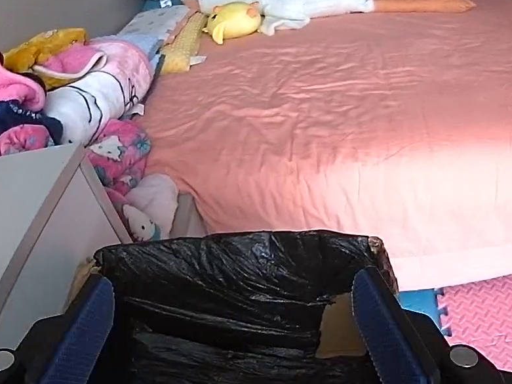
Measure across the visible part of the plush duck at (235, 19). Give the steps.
Actual size ≈ 21.8 cm
Endpoints: (204, 30), (260, 11)
Size in pixels = √((260 − 204)² + (30 − 11)²) = 59 px
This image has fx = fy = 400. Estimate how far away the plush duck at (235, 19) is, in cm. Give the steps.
Distance = focal length × actual size / size in pixels = 400 × 21.8 / 59 = 147.8 cm
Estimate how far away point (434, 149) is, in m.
0.750
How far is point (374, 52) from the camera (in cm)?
111.0
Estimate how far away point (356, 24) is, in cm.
130.8
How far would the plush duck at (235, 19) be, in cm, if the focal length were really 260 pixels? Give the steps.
Distance = focal length × actual size / size in pixels = 260 × 21.8 / 59 = 96.1 cm
